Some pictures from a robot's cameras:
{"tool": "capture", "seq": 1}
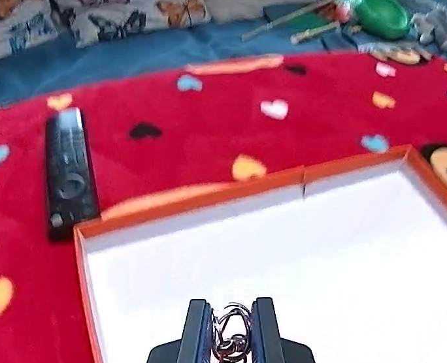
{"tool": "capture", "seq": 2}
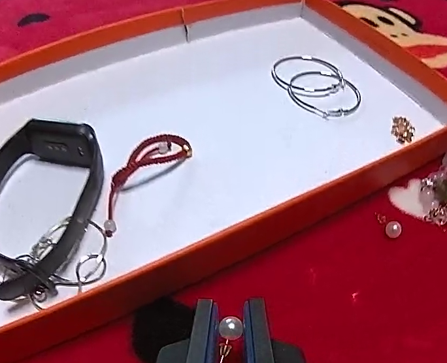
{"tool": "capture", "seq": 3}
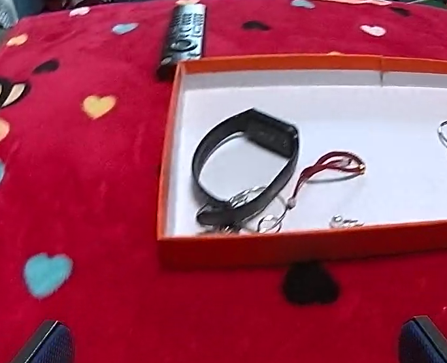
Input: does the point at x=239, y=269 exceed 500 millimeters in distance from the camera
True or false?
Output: False.
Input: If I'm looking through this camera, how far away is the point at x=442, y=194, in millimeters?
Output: 251
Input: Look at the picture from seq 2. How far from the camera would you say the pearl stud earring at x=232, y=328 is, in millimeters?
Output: 129
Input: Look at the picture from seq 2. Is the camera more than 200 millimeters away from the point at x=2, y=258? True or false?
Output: False.
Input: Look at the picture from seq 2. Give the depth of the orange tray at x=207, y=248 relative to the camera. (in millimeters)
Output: 147
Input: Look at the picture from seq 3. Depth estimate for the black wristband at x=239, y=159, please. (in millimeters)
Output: 282
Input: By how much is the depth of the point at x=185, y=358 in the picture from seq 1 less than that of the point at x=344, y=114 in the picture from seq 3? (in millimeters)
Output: 226
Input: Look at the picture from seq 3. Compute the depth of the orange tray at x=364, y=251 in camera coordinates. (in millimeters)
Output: 213
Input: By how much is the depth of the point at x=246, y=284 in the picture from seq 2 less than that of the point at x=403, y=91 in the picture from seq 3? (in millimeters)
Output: 176
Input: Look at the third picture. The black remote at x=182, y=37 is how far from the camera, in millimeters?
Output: 387
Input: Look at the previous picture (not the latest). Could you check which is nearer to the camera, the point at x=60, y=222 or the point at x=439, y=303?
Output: point at x=439, y=303
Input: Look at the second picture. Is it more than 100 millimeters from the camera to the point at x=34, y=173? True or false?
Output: True.
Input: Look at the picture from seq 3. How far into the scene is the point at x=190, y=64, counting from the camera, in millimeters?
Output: 334
